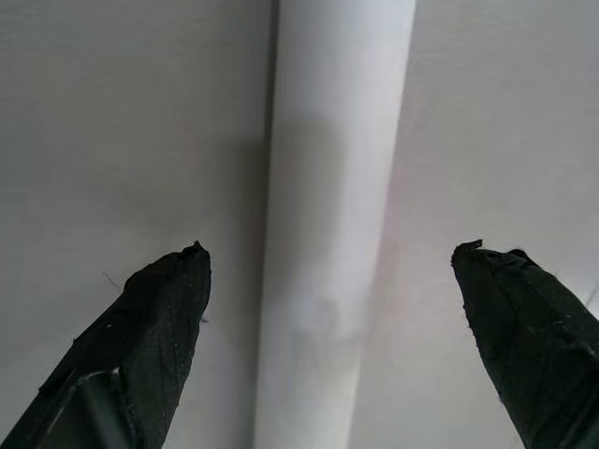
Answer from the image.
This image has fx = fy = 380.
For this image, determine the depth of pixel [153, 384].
approximately 68 mm
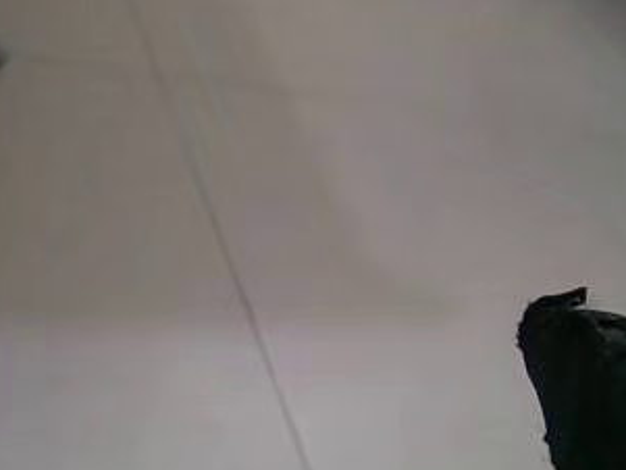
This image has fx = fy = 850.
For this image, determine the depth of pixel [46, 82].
approximately 829 mm
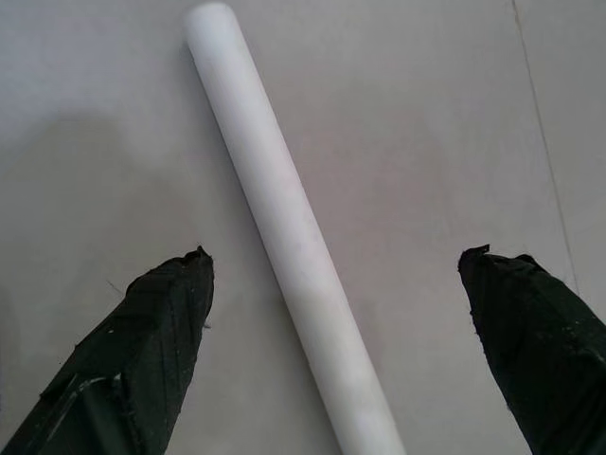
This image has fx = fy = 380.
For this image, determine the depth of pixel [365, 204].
approximately 188 mm
